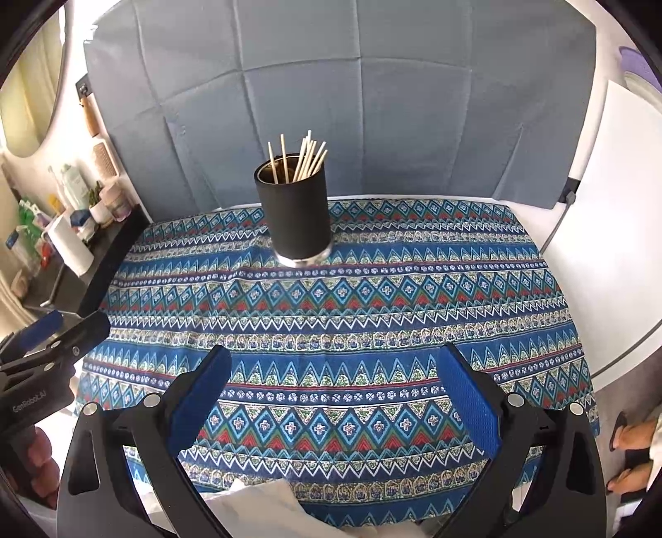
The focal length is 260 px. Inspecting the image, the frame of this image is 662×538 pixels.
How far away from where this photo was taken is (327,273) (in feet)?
1.426

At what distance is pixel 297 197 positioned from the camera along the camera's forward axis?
34.8 cm

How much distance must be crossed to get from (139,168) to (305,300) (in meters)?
0.534

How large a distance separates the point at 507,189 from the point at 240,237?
2.156ft

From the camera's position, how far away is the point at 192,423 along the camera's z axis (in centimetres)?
7.0

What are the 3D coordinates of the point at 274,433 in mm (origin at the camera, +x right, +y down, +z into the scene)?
(-71, 203, 276)

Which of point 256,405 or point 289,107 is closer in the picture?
point 256,405

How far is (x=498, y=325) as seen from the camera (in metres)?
0.343

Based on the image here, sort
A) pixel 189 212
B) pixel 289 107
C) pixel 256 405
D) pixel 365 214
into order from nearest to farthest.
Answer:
pixel 256 405 → pixel 289 107 → pixel 365 214 → pixel 189 212

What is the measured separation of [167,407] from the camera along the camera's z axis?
0.209 feet

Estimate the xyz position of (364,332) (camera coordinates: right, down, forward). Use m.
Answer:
(0.050, 0.083, 0.362)

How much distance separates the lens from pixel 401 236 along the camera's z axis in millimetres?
479

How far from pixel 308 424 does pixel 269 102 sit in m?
0.523

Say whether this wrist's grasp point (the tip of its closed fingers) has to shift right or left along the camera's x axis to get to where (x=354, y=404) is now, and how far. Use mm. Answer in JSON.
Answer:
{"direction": "right", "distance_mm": 29}

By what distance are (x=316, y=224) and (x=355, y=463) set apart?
1.150ft

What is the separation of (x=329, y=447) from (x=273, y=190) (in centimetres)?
34.9

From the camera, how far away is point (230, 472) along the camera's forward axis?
0.778 feet

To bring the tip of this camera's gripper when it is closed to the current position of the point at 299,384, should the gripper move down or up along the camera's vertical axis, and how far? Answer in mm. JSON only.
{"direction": "down", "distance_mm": 109}

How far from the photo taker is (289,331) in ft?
1.217

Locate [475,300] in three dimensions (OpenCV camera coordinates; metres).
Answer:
(0.244, 0.042, 0.379)

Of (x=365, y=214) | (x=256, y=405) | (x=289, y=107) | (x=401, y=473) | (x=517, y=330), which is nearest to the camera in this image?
(x=401, y=473)

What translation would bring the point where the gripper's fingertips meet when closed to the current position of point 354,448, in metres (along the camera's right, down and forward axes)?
(0.029, 0.175, 0.131)

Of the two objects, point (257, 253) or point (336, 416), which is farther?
point (257, 253)

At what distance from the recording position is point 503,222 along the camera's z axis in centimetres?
49.8

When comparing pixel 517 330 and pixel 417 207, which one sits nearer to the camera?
pixel 517 330

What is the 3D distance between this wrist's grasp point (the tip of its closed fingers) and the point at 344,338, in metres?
0.237

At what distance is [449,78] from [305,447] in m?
0.633
